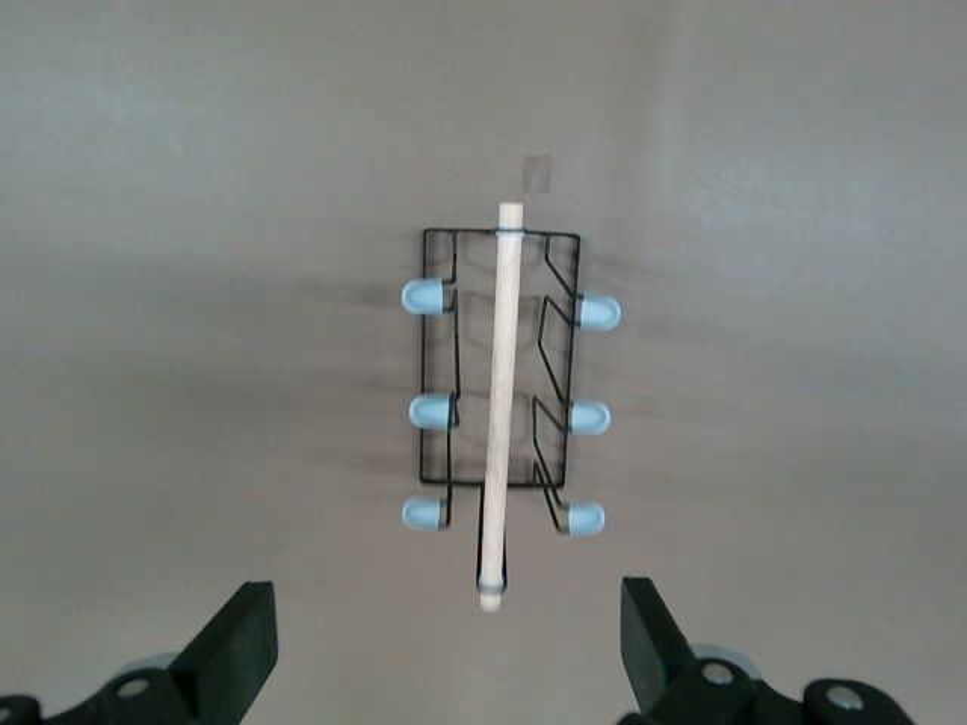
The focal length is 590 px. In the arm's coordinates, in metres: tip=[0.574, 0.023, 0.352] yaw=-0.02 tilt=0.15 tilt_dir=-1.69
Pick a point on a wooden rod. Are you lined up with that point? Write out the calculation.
Wooden rod: at (499, 399)
Going straight down, the gripper lands at: (481, 344)
Error right in the image ≈ 0.015 m
Error up in the image ≈ -0.002 m
Image right, in the arm's axes = (cos(yaw), sin(yaw)) = (cos(-0.02), sin(-0.02)) = (1.000, -0.020)
Image up, in the arm's axes = (-sin(yaw), cos(yaw)) = (0.020, 1.000)
Move = error right × image right + error up × image up = 0.015 × (1.000, -0.020) + (-0.002) × (0.020, 1.000) = (0.015, -0.002) m
Goal = tip + move = (0.574, 0.023) + (0.015, -0.002) = (0.589, 0.021) m
Distance to move = √(0.015² + (-0.002)²) = 0.015 m
Lined up (within 0.02 m)? 0.015 < 0.02, so yes
